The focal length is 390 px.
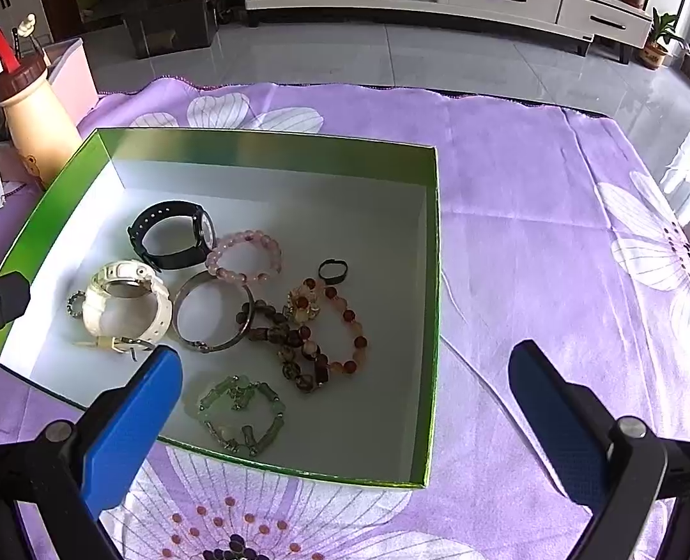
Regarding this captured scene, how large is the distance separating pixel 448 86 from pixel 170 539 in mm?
1421

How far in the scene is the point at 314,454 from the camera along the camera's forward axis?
0.692 ft

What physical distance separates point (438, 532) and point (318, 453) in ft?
0.277

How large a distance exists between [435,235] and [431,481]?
0.469 feet

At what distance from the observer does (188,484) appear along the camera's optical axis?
0.199 metres

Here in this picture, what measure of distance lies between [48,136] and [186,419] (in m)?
0.290

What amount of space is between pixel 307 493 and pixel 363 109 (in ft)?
1.190

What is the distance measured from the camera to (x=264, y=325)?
254mm

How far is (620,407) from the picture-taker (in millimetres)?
219

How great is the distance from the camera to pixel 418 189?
27.6cm

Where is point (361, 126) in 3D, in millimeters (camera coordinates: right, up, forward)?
(17, 154, 375)

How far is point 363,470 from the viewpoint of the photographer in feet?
0.675

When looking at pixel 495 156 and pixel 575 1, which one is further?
pixel 575 1

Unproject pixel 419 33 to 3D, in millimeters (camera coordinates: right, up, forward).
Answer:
(332, 1077, 1465)

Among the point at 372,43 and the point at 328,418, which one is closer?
the point at 328,418

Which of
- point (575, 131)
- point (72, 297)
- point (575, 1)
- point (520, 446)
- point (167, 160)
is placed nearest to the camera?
point (520, 446)

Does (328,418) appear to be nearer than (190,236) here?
Yes

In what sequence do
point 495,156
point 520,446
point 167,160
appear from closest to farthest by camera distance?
point 520,446
point 167,160
point 495,156

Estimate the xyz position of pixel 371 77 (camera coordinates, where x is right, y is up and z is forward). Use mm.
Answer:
(93, 706, 1247)

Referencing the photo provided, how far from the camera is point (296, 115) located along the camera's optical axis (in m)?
0.384

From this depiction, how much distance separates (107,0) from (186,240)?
3188mm

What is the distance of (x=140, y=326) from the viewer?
0.250m

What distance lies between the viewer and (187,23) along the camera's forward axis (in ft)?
4.193
